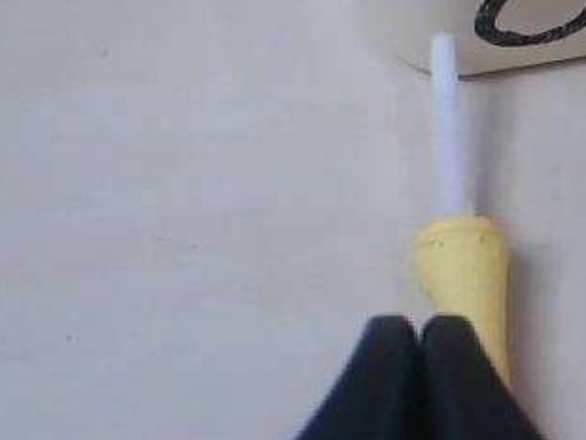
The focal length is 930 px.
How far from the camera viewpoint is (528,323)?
14.98 inches

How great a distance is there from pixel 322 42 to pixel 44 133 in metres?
0.140

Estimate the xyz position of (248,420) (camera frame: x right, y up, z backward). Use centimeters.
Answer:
(-1.6, -7.6, -37.2)

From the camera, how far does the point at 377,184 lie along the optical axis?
423 millimetres

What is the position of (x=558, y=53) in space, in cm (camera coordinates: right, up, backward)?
(12.8, 8.0, -43.4)

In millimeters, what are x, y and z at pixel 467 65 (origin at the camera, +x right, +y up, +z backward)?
(83, 74, -434)

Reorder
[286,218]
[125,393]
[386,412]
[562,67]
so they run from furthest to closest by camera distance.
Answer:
[562,67] → [286,218] → [125,393] → [386,412]

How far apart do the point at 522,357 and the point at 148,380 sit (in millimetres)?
149

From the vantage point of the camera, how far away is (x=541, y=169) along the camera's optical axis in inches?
16.49

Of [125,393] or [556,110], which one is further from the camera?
[556,110]

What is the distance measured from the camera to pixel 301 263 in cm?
40.6

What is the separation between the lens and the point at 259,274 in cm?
40.5

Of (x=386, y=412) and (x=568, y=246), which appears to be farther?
(x=568, y=246)

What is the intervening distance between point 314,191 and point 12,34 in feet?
0.607

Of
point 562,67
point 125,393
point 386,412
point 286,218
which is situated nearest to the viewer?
point 386,412

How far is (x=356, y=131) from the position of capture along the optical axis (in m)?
0.440

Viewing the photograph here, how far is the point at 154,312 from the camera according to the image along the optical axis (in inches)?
15.77

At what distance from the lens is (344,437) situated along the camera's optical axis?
0.088m

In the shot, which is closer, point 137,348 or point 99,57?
point 137,348

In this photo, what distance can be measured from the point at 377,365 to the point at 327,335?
28.8cm

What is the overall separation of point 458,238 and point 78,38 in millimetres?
235

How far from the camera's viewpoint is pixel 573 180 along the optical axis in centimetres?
41.4

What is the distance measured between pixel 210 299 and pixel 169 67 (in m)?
0.133
